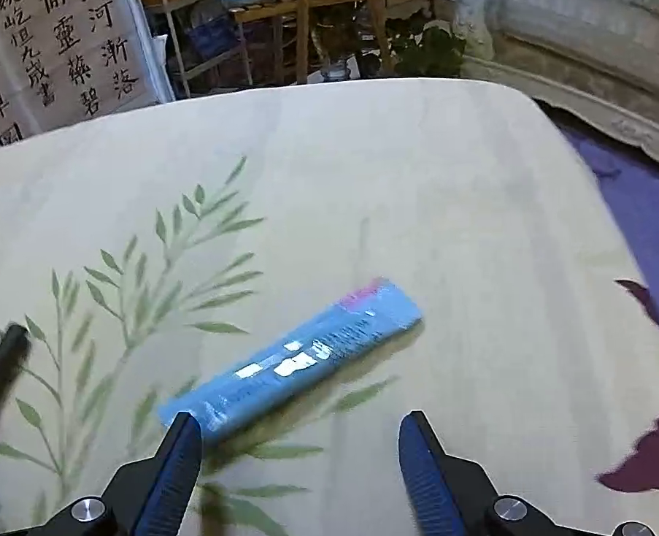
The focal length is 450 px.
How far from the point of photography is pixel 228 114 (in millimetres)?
277

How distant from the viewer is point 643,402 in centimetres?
11.6

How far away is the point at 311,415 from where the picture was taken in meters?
0.13

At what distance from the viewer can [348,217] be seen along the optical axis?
0.19 metres

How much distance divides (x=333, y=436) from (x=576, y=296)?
0.331ft

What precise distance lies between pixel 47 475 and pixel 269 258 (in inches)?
4.64

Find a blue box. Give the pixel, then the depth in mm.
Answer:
(293,363), 136 mm

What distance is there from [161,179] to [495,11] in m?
1.48

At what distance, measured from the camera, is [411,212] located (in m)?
0.19

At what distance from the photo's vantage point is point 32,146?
0.30 metres

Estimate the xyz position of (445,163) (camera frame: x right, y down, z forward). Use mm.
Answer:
(56, -51, 211)

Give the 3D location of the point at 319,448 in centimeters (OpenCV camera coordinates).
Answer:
(-0.3, 5.1, 12.2)

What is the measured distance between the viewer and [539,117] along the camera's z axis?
0.795 feet

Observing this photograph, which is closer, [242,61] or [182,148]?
[182,148]

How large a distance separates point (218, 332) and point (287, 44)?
1398 millimetres

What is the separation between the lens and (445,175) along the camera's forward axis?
204mm

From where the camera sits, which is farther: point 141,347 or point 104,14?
point 104,14

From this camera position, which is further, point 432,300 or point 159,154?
point 159,154
